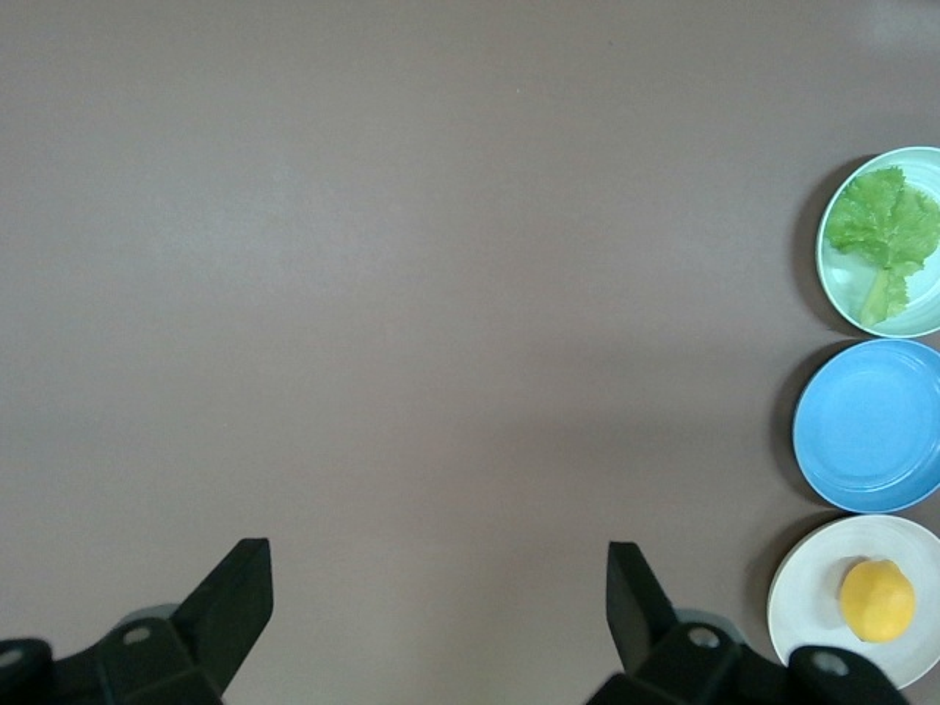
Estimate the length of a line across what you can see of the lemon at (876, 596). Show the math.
Physical span ~ 8.4 cm
Edge pixels: (876, 561), (876, 641)
Span in pixels = 641 - 561 = 80 px
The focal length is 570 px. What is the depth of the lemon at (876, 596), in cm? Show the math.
Distance from the camera = focal length * physical span / span in pixels = 570 * 8.4 / 80 = 59.9 cm
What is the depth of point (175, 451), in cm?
62.4
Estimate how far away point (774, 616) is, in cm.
65.6
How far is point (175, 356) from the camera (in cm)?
61.0
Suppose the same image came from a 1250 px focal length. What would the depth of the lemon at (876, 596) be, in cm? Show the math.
Distance from the camera = focal length * physical span / span in pixels = 1250 * 8.4 / 80 = 131.2 cm
